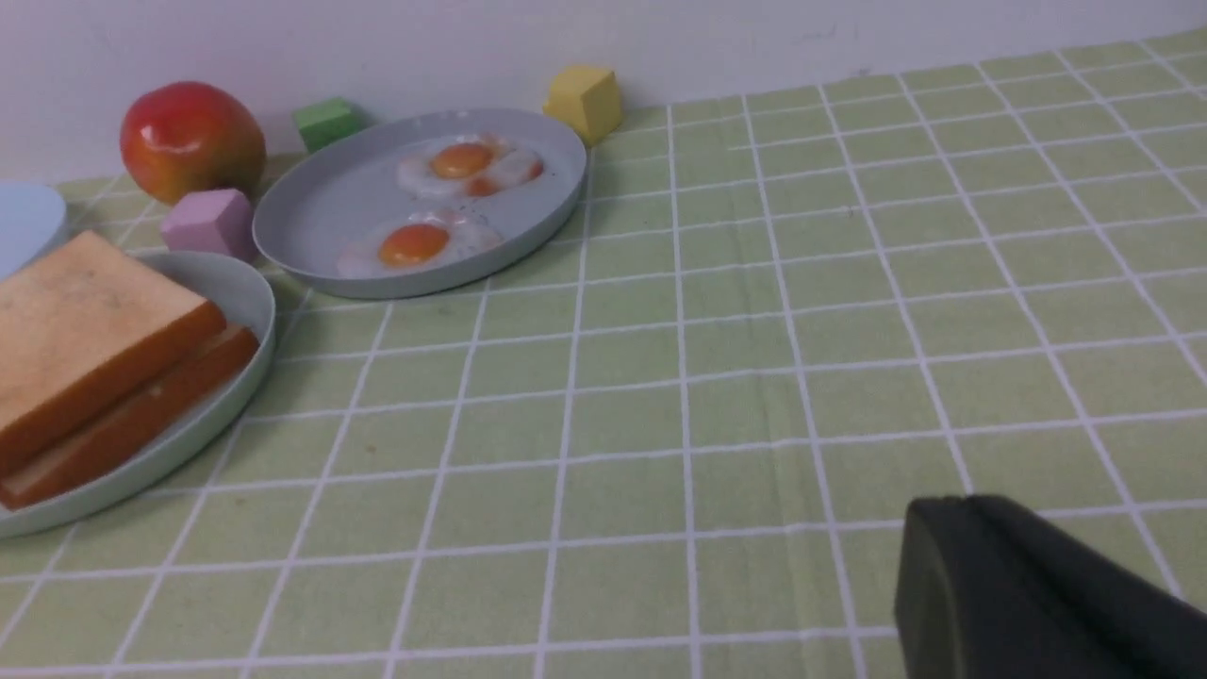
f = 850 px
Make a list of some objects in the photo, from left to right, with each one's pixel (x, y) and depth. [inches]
light blue plate: [33, 217]; 21.5 in
red apple: [177, 140]; 19.0 in
pink block: [217, 221]; 17.8 in
gray plate: [244, 296]; 17.0 in
green block: [322, 124]; 20.9 in
gray plate: [348, 189]; 20.5 in
fried egg: [428, 240]; 17.9 in
fried egg: [483, 164]; 20.2 in
yellow block: [587, 99]; 20.2 in

